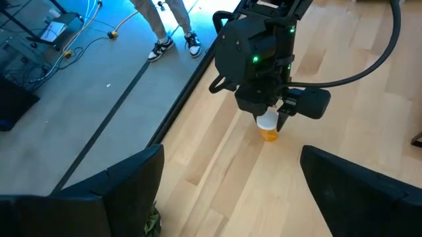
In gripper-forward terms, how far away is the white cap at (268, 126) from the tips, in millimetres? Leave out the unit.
292

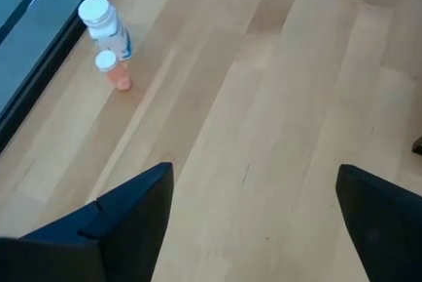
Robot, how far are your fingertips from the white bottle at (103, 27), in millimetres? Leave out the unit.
363

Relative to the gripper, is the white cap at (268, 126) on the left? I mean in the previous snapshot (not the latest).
No

